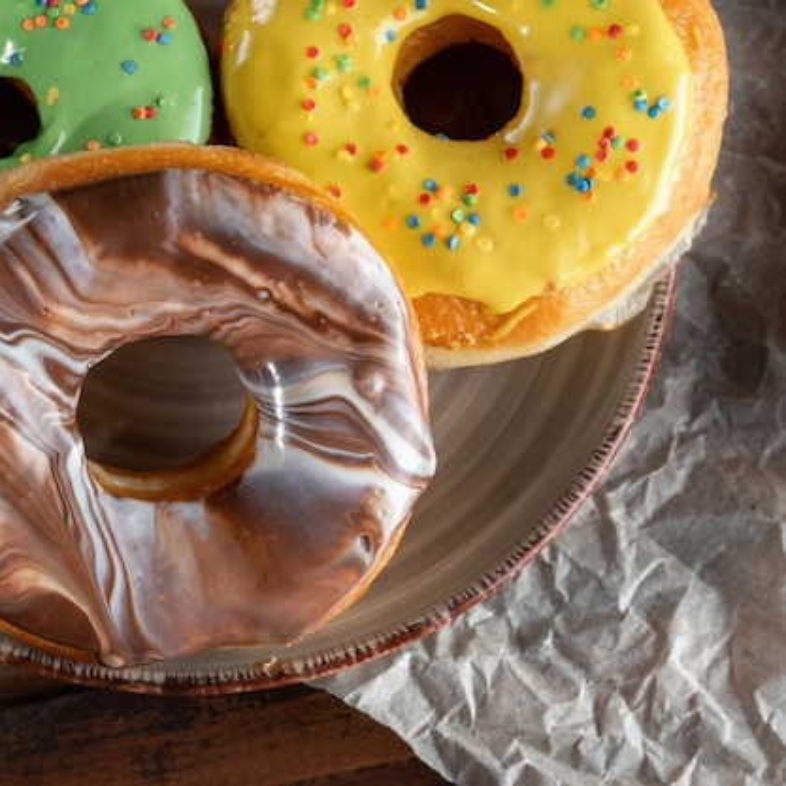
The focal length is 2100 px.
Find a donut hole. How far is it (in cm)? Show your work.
Location: (166, 419)
Edge pixels: (78, 425), (255, 411)
Size in the image = √((255 - 78)² + (425 - 411)²) = 178 px
Physical size ≈ 3.2 cm
Depth = focal length × physical size / size in the image = 2100 × 3.2 / 178 = 37.8 cm
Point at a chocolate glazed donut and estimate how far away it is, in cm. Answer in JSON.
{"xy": [147, 524], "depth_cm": 34.2}
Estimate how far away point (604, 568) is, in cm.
38.6
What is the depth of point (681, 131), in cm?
35.3
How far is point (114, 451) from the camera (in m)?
0.377
